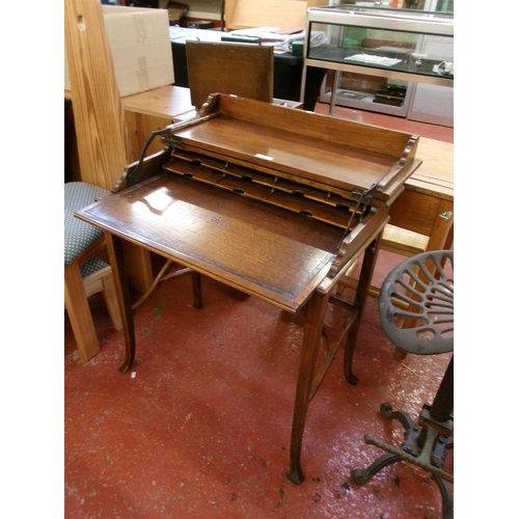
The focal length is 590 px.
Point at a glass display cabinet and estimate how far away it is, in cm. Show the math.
Position in the image: (382, 57)
Edges: (305, 41), (453, 73)
Size in the image = sqrt((453 - 305)^2 + (73 - 41)^2) = 151 px
Actual size ≈ 69.7 cm
Distance = focal length * actual size / size in the image = 590 * 69.7 / 151 = 272.3 cm
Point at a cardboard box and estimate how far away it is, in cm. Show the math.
Position in the image: (138, 48)
Edges: (131, 7), (144, 90)
Size in the image = sqrt((144 - 131)^2 + (90 - 7)^2) = 84 px
Actual size ≈ 31.6 cm
Distance = focal length * actual size / size in the image = 590 * 31.6 / 84 = 222.0 cm
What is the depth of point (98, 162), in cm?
217.2
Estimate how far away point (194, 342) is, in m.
2.223
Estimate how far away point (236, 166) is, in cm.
174.4
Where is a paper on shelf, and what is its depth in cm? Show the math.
Position in the image: (373, 59)
Edges: (346, 57), (400, 61)
Size in the image = sqrt((400 - 346)^2 + (61 - 57)^2) = 54 px
Actual size ≈ 24.9 cm
Distance = focal length * actual size / size in the image = 590 * 24.9 / 54 = 272.1 cm
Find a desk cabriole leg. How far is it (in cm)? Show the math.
Position in the image: (305, 379)
Edges: (291, 481), (318, 294)
Size in the image = sqrt((318 - 291)^2 + (481 - 294)^2) = 189 px
Actual size ≈ 50.4 cm
Distance = focal length * actual size / size in the image = 590 * 50.4 / 189 = 157.3 cm
